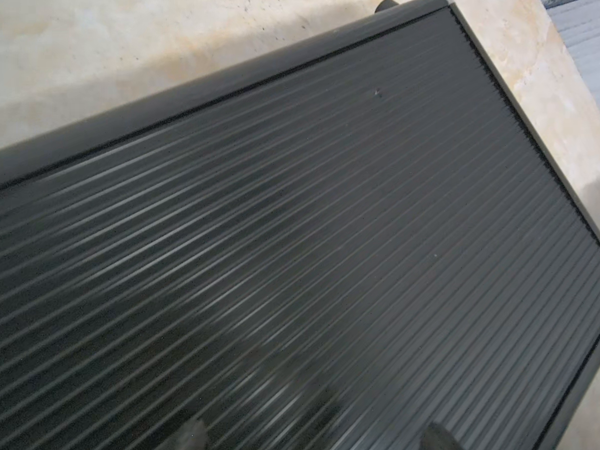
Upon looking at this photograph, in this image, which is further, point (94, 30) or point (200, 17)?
point (200, 17)

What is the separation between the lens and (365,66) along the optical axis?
0.167m

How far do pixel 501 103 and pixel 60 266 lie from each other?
229mm

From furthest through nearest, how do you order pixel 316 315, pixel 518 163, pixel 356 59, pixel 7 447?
pixel 518 163, pixel 356 59, pixel 316 315, pixel 7 447

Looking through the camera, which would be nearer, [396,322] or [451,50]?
[396,322]

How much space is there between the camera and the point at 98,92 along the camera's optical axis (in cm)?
16.5

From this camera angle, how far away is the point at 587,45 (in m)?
0.383

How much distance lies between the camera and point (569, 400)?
154 mm

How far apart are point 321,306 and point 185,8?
0.176 m

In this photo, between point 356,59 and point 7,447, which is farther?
point 356,59

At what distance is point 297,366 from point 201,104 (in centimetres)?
9.7

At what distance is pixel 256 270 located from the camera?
11.9cm

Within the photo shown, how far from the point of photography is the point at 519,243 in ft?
0.565

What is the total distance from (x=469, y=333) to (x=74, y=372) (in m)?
0.149

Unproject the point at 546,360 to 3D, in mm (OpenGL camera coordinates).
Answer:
(118, -61, -157)

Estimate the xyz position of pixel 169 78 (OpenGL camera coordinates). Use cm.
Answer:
(-6.8, 7.1, -18.1)

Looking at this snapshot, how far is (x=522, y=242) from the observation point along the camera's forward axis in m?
0.174

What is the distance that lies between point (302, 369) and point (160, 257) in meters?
0.060

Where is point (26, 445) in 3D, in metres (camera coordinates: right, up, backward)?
(-0.072, -0.054, -0.085)

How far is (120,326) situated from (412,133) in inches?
5.72

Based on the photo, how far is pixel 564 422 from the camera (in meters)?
0.149

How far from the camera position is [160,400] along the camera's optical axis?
98mm

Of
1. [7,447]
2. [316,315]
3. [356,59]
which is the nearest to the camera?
[7,447]
